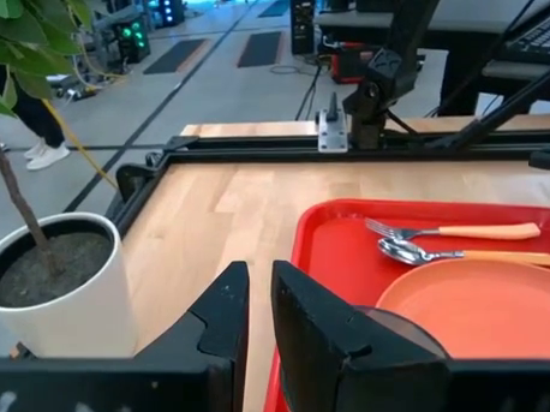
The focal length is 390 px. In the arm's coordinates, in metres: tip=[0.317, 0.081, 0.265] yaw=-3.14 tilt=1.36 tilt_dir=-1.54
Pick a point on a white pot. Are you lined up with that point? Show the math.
White pot: pixel (59, 280)
Spot straight below the gripper: below the picture
Error right in the picture: about -0.187 m
Error up in the picture: about 0.190 m
Picture right, in the arm's axes = (cos(yaw), sin(yaw)) = (cos(-3.14), sin(-3.14)) = (-1.000, -0.002)
Picture up, in the arm's axes = (-sin(yaw), cos(yaw)) = (0.002, -1.000)
Move = error right * picture right + error up * picture up = -0.187 * (-1.000, -0.002) + 0.190 * (0.002, -1.000) = (0.187, -0.190) m
Target = tip + move = (0.317, 0.081) + (0.187, -0.190) = (0.504, -0.109) m
Length of the move = sqrt(0.187^2 + (-0.190)^2) = 0.267 m
Lined up (within 0.02 m)? 0.267 >= 0.02, so no
